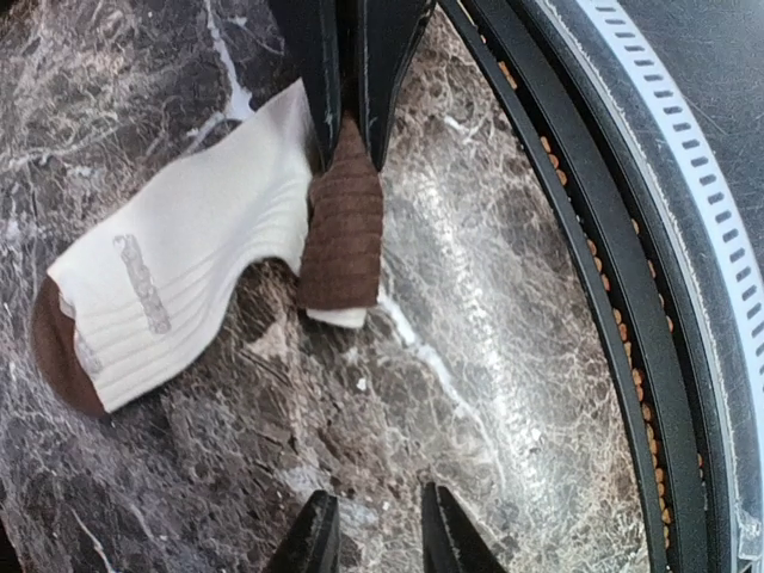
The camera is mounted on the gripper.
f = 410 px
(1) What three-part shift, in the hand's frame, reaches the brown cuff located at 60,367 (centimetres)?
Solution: left: 12.8 centimetres, up: 0.5 centimetres, forward: 4.3 centimetres
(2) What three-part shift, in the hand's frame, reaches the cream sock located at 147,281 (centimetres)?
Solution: left: 9.0 centimetres, up: 3.1 centimetres, forward: 6.9 centimetres
